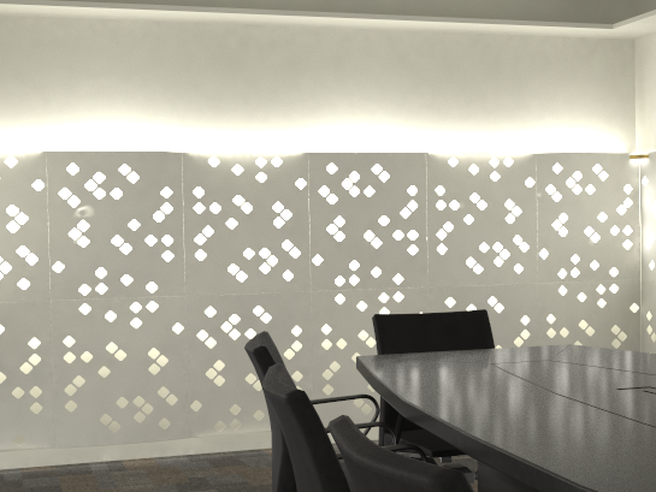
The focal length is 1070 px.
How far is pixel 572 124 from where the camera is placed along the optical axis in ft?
18.3

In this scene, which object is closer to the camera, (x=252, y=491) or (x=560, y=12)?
(x=252, y=491)

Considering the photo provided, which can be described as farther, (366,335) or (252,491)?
(366,335)

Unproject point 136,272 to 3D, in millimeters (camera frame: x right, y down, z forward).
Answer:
(-859, 119, 4777)

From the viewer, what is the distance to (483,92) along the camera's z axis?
5436 mm

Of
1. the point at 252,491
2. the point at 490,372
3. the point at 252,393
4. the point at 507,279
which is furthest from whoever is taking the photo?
the point at 507,279

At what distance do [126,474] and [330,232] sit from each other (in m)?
1.50

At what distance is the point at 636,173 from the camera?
18.2 ft

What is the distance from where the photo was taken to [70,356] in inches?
190

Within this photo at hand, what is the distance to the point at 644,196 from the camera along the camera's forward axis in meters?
5.52

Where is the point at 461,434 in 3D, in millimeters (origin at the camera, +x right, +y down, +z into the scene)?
(248, 351, 1974)

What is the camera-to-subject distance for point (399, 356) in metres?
3.17

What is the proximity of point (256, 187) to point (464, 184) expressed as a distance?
1046 millimetres

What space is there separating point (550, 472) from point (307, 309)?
3.41 meters

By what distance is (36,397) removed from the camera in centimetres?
464

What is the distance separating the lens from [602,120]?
5.64 metres

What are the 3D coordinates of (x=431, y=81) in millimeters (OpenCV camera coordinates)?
(515, -820, 5347)

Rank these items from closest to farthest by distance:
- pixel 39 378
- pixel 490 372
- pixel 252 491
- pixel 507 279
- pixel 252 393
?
pixel 490 372
pixel 252 491
pixel 39 378
pixel 252 393
pixel 507 279

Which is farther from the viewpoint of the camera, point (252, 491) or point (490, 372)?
point (252, 491)

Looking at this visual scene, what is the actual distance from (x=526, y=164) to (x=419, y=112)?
0.60m

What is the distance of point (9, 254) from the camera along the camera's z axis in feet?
15.1

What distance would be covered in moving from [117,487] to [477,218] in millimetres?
2165

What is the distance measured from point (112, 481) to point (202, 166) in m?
1.45
